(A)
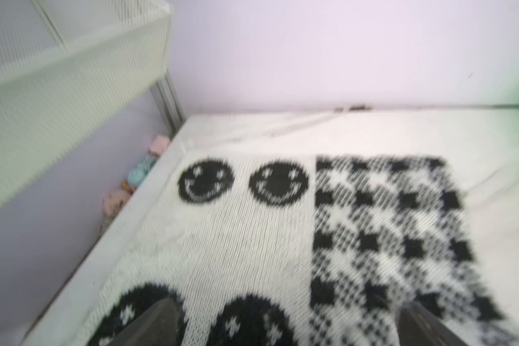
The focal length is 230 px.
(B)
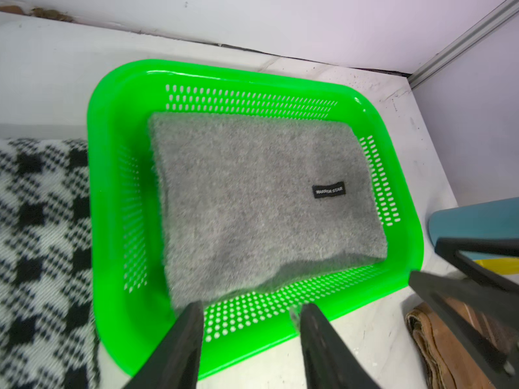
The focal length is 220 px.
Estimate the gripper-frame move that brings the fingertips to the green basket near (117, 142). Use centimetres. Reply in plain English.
Approximately 12.8cm to the left, 3.6cm up and 13.6cm forward.
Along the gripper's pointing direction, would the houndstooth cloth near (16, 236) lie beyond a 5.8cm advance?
yep
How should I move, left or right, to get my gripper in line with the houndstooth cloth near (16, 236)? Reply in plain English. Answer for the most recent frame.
The houndstooth cloth near (16, 236)? left.
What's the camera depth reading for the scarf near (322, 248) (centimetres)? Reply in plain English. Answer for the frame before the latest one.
I'd estimate 23.9cm.
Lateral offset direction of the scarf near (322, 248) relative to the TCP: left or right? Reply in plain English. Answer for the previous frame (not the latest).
From what I can see, right.
